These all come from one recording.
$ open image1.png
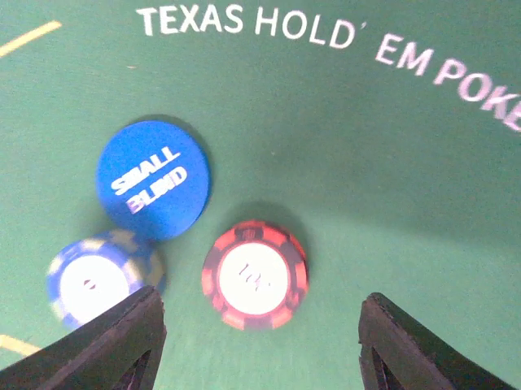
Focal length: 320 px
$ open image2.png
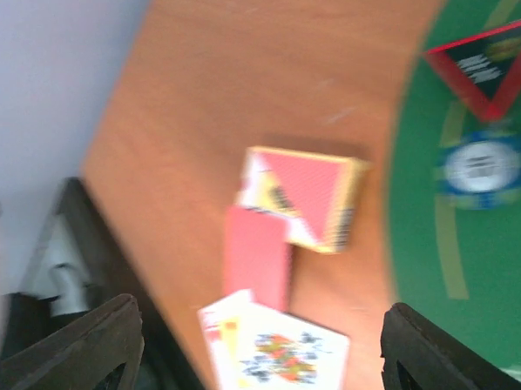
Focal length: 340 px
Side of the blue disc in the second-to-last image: left.
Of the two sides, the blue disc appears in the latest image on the right.
